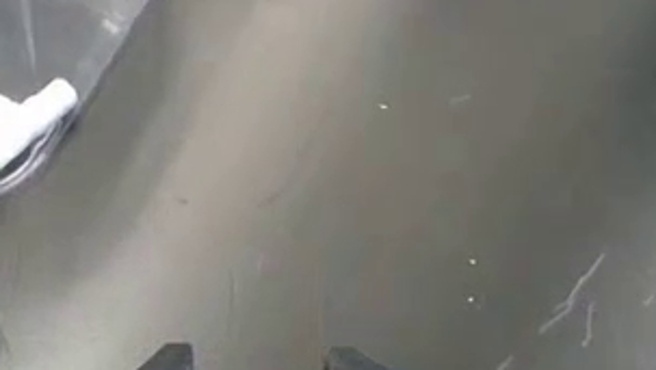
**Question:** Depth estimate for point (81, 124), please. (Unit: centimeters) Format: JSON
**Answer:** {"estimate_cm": 23.0}

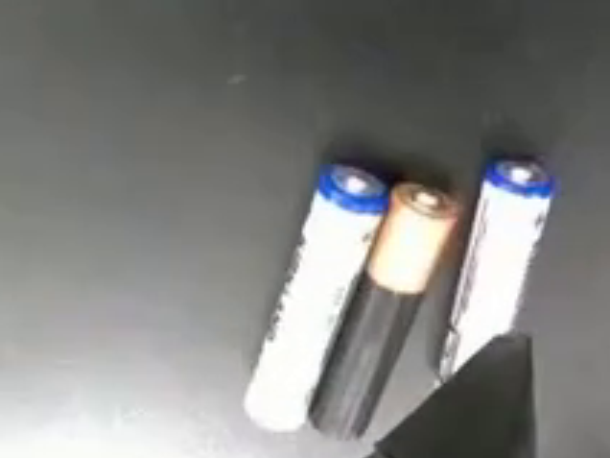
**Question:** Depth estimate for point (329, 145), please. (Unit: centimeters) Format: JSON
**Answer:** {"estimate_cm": 13.4}

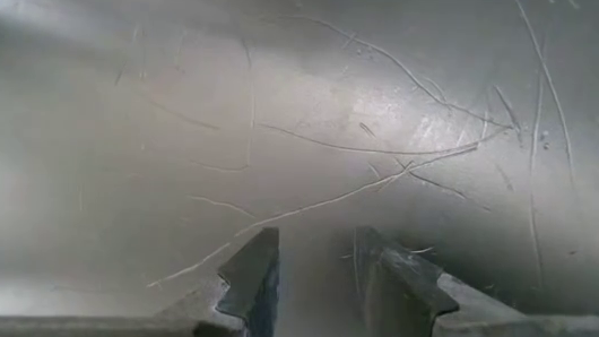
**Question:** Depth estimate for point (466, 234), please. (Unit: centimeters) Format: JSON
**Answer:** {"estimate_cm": 12.3}

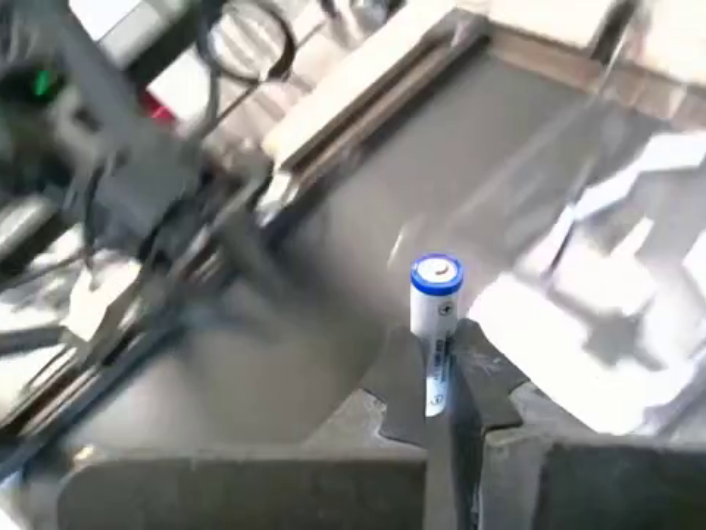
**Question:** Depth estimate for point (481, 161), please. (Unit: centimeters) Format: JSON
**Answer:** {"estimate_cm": 43.0}

